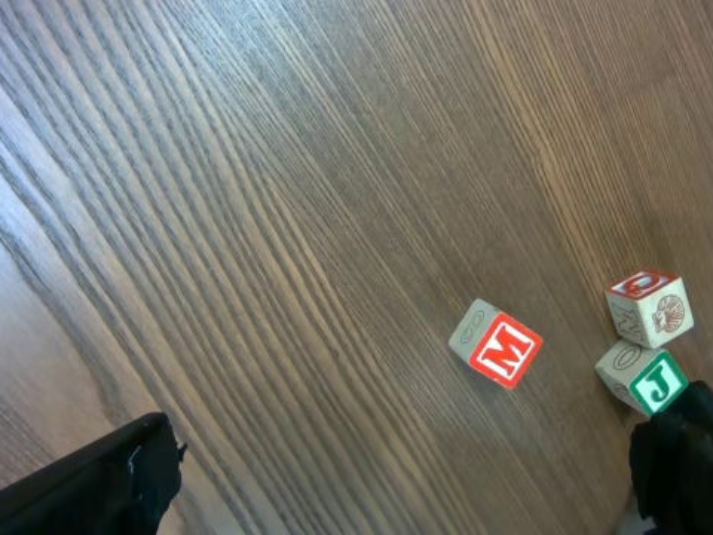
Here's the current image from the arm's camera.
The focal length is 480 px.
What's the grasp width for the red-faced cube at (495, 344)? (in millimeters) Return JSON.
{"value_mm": 40}

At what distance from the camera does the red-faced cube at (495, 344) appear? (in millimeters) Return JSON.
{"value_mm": 233}

